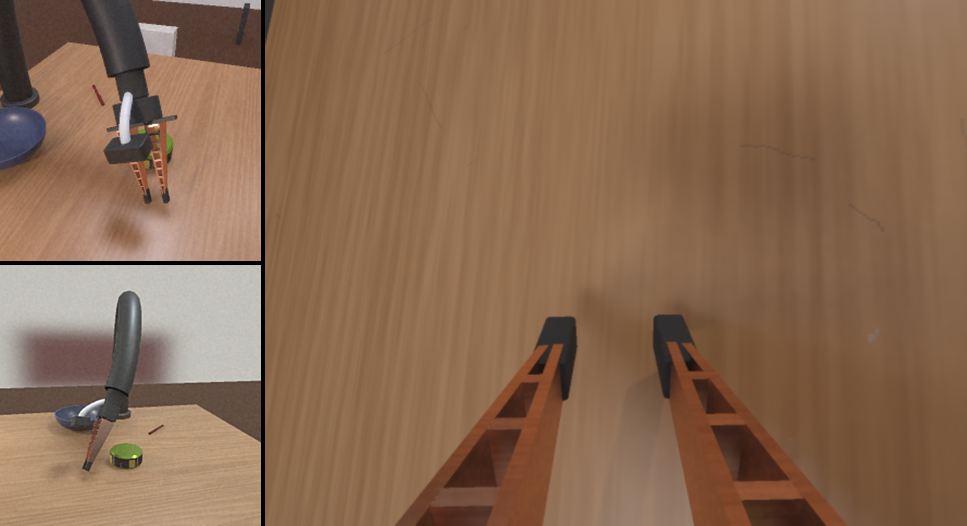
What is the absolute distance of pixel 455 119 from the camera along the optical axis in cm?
16.3

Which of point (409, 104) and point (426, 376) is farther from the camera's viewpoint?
point (409, 104)

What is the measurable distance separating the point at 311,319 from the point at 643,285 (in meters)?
0.195

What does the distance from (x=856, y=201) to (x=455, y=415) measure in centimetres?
16.0

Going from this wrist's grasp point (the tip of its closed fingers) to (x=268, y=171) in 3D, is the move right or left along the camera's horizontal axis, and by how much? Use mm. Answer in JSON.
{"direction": "left", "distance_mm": 242}

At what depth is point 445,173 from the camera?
6.29 inches

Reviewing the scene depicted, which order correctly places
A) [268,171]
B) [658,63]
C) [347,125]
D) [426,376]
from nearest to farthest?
[658,63] → [426,376] → [347,125] → [268,171]

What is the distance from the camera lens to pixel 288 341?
0.631 ft

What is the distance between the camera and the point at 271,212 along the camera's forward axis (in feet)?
0.727

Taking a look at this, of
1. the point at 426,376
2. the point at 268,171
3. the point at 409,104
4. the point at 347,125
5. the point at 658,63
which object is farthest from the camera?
the point at 268,171

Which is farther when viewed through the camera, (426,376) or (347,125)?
(347,125)

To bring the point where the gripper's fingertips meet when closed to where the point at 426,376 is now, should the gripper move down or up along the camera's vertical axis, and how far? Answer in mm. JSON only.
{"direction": "down", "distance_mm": 29}

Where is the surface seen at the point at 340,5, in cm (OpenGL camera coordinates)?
(-18.6, 17.3, -22.5)

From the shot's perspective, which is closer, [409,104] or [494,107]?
[494,107]

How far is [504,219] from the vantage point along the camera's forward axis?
141 millimetres

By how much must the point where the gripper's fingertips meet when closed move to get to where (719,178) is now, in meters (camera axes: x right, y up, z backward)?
(0.034, 0.048, -0.010)

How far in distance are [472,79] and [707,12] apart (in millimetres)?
110

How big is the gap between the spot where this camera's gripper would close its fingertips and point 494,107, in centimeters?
12.0

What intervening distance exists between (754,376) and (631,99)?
0.104 metres

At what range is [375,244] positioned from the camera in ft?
0.569

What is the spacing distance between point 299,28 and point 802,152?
1.151 feet

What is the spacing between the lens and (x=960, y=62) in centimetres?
8.7

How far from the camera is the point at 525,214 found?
0.450 feet

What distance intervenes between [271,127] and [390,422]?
0.239 metres

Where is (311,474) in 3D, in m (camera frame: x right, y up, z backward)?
(-0.152, -0.106, -0.167)

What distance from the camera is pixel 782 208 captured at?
99 mm

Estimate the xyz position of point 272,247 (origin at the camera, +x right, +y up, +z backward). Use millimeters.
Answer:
(-220, 10, -215)
